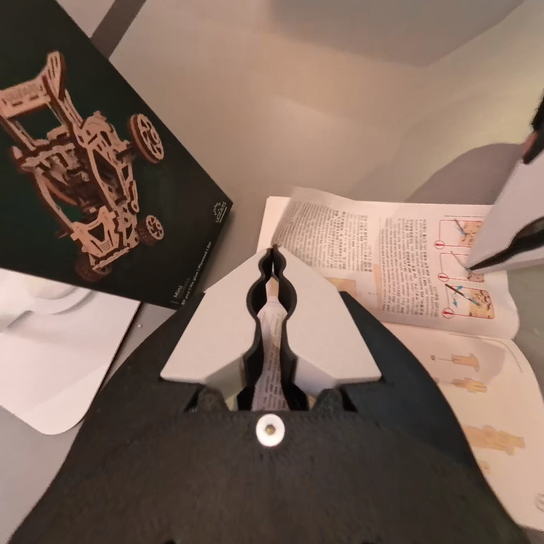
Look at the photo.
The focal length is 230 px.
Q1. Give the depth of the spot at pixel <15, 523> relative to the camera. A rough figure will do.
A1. 16 cm

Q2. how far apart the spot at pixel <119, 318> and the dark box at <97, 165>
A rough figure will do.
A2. 12 cm

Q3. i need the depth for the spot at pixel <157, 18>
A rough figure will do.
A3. 26 cm

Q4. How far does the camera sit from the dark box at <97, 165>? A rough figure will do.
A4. 10 cm

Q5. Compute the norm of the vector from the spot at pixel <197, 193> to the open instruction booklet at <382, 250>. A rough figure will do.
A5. 13 cm

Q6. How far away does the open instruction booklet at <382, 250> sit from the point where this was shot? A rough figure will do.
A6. 16 cm

